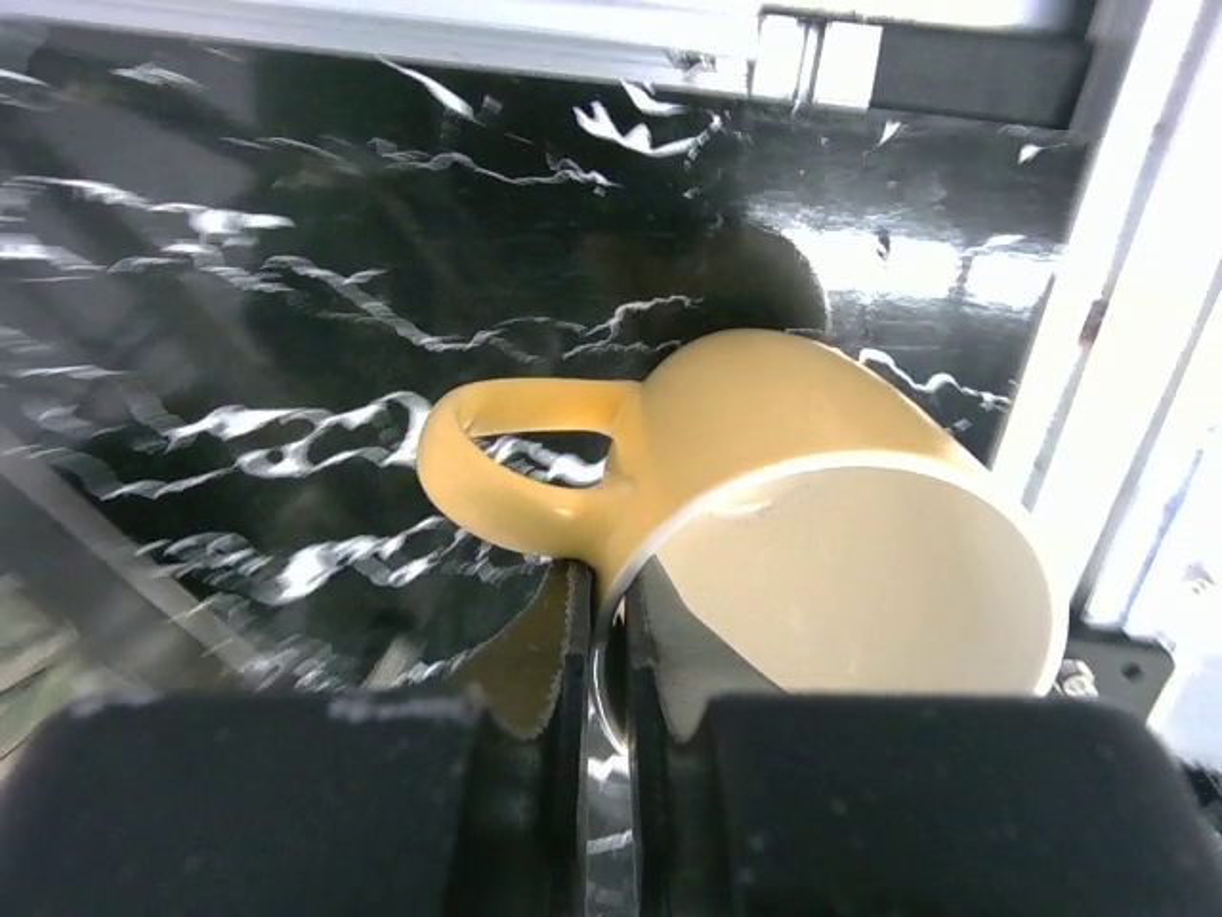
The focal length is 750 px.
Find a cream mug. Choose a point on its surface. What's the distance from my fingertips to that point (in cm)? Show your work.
Where the fingertips would meet: at (609, 564), depth ≈ 14.9 cm
Cream mug: at (829, 533), depth ≈ 19.1 cm
Ahead = object depth − fingertip depth = 19.1 − 14.9 = 4.2 cm
Right of the fingertips ≈ 5.6 cm
Down from the fingertips ≈ -0.2 cm
Straight-line distance = √(ahead² + right² + down²) = √(4.2² + 5.6² + (-0.2)²) = 7.0 cm
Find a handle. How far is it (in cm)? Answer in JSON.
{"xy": [520, 514], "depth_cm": 12.4}
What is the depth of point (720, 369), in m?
0.154
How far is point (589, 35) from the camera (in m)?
0.205
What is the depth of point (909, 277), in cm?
22.1
